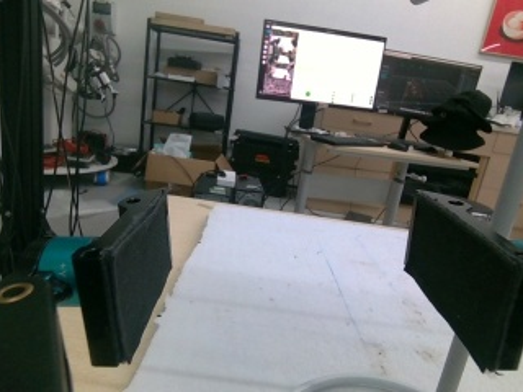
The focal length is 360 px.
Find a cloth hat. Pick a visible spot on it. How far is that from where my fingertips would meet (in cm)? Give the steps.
Where the fingertips would meet: pixel (285, 219), depth ≈ 11.4 cm
Cloth hat: pixel (458, 118), depth ≈ 163.9 cm
Ahead = object depth - fingertip depth = 163.9 - 11.4 = 152.5 cm
Right of the fingertips ≈ 93.3 cm
Down from the fingertips ≈ -36.9 cm
Distance = √(ahead² + right² + down²) = √(152.5² + 93.3² + (-36.9)²) = 182.5 cm
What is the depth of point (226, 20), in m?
3.06
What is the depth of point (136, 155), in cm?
313.5
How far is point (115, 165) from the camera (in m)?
3.10
